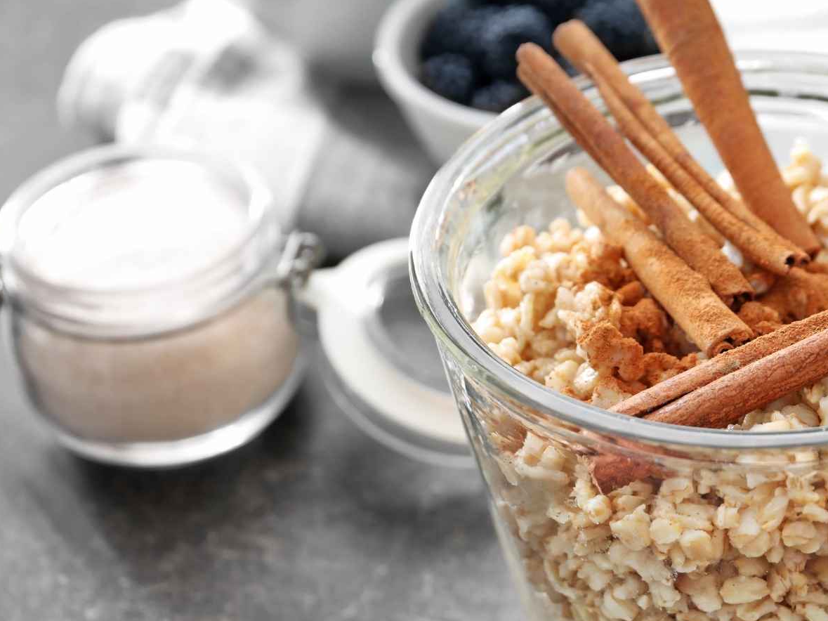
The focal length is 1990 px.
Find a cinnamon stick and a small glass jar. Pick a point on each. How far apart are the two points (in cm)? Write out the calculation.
Cinnamon stick: at (815, 357), depth ≈ 29.5 cm
Small glass jar: at (148, 305), depth ≈ 39.4 cm
Difference in the image plane ≈ 12.1 cm
Depth difference = 39.4 − 29.5 = 9.9 cm
Distance = √(difference in the image plane² + depth difference²) = √(12.1² + 9.9²) = 15.6 cm
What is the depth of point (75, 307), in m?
0.391
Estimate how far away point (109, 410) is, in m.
0.401
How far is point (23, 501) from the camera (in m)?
0.404
